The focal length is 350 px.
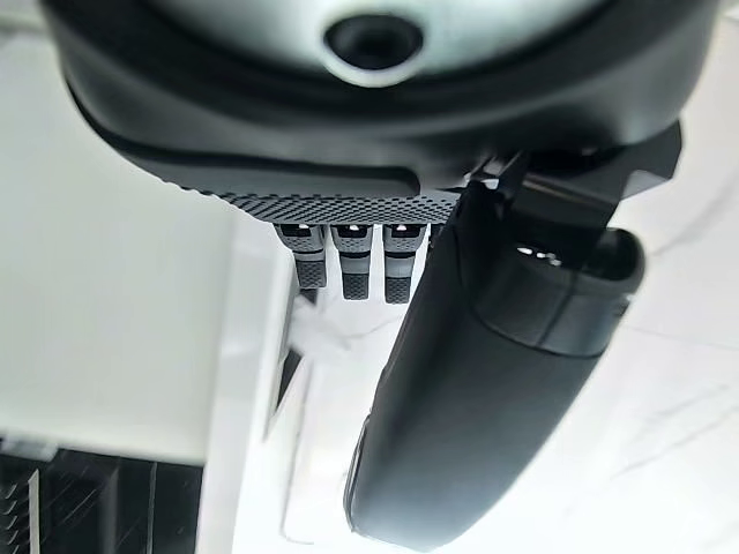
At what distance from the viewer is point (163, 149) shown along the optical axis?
0.061m

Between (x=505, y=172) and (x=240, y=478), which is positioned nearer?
(x=505, y=172)

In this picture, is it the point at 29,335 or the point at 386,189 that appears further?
the point at 29,335

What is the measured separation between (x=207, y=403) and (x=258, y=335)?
11.4 centimetres

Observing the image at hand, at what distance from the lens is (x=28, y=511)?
0.394 meters

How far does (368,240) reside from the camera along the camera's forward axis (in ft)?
0.538

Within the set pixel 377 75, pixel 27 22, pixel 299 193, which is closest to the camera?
pixel 377 75

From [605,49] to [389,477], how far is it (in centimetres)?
8.6

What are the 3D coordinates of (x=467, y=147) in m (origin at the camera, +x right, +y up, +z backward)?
(0.013, 0.024, -0.058)

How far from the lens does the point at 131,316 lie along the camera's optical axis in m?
0.347

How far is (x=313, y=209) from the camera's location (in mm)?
95

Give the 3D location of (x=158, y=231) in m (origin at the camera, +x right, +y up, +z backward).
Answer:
(-0.215, 0.057, -0.329)

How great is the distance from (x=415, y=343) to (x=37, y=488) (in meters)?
0.555

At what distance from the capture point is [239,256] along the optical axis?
0.312 metres

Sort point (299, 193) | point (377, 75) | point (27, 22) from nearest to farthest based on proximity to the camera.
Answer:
point (377, 75), point (299, 193), point (27, 22)

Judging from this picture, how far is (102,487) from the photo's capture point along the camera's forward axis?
0.392 m

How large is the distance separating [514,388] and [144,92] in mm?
77

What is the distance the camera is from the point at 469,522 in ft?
0.277

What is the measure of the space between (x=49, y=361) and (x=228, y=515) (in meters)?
0.240

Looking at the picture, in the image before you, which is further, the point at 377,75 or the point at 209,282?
the point at 209,282

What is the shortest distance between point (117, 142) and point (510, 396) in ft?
0.276

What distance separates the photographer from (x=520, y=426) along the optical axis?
0.068m

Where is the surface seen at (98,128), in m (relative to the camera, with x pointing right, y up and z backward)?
(-0.051, 0.029, -0.061)
